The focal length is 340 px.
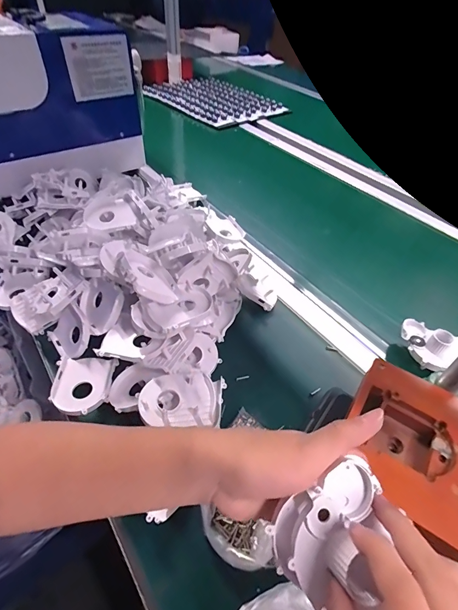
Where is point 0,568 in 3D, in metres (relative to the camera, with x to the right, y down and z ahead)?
(-0.340, 0.392, 0.504)

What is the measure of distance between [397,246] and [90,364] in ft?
4.022

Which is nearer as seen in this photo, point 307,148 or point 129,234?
point 129,234

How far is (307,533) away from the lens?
198 millimetres

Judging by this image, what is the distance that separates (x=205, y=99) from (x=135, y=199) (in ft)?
2.719

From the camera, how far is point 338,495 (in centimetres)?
20.7

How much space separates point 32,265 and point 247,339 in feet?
1.161

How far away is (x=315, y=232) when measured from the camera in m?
1.415

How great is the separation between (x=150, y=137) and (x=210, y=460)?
4.465ft

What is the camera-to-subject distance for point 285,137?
3.657 feet

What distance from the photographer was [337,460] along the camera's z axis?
0.666 ft

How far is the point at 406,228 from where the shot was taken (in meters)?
1.264

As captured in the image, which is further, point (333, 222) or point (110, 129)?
point (333, 222)

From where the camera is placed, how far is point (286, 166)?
1.238m

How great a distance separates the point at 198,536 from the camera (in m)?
0.325

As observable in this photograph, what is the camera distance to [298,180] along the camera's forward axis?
4.162ft

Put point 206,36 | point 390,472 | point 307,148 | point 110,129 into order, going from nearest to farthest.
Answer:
1. point 390,472
2. point 110,129
3. point 307,148
4. point 206,36

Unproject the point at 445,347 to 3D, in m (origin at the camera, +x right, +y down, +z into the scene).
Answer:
(0.285, 0.057, 0.446)

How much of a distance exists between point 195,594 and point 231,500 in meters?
0.161

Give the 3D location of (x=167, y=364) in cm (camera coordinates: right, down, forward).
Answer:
(-7.4, 7.1, 40.5)

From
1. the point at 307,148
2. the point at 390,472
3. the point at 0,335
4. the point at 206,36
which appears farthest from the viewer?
the point at 206,36

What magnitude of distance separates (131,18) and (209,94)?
126.5 centimetres

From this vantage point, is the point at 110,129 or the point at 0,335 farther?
the point at 110,129
